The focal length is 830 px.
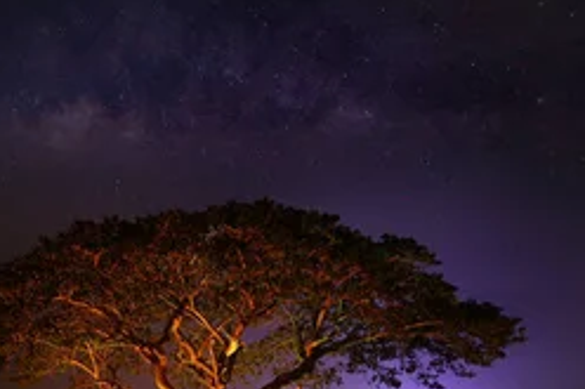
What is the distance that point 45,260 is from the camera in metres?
23.2

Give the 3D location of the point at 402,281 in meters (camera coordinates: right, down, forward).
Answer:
(3.12, 2.53, 24.45)

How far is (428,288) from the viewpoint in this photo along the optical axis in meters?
24.8

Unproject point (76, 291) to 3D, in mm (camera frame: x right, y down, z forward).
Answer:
(-6171, 2773, 23258)

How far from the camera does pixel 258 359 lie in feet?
87.2

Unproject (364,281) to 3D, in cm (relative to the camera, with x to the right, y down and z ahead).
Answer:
(201, 248, 2386)

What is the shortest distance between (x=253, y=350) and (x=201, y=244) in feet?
17.3

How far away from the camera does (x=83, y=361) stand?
85.4 ft

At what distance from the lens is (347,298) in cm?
2418

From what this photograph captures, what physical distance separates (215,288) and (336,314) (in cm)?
381

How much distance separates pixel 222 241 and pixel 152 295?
2.70 metres

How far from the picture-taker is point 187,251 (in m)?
22.8

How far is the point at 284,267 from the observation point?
75.8ft

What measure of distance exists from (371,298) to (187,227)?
18.7 ft

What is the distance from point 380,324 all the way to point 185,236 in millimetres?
6408

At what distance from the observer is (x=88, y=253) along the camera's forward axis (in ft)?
75.1

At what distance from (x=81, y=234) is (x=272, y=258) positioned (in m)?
5.51

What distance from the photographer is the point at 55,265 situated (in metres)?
23.1
